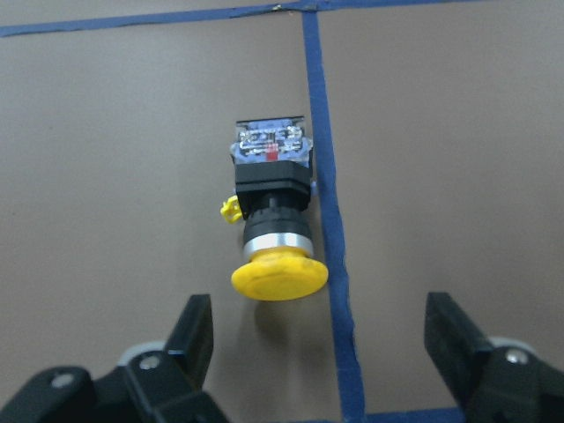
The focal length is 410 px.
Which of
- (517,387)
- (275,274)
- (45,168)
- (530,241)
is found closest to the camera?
(517,387)

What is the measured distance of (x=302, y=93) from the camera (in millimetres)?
230

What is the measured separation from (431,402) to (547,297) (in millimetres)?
70

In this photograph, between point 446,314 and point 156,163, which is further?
point 156,163

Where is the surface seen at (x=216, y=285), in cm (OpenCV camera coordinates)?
(-3.1, 3.3, 17.9)

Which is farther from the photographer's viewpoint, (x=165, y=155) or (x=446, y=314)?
(x=165, y=155)

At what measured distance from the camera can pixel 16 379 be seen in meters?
0.162

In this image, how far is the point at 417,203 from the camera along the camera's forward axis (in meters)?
0.200

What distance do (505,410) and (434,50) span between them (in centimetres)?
22.0

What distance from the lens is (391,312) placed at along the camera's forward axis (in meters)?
0.173

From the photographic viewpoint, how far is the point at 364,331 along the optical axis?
169 millimetres

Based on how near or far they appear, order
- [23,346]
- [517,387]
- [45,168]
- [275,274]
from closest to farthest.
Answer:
[517,387], [275,274], [23,346], [45,168]

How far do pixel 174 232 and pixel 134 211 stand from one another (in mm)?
24

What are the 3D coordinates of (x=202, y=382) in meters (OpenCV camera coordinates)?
(-0.025, 0.051, 0.121)

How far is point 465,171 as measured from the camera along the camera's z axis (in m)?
0.208

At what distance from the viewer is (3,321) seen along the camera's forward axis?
0.172 metres

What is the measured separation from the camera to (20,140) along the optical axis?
0.219 meters

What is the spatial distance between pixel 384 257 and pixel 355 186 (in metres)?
0.040

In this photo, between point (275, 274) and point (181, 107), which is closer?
point (275, 274)

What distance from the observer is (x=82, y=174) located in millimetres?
208

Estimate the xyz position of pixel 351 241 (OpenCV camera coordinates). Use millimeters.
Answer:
(30, 15, 190)

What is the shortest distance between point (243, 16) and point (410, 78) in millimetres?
113

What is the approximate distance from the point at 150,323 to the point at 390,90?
17.7cm
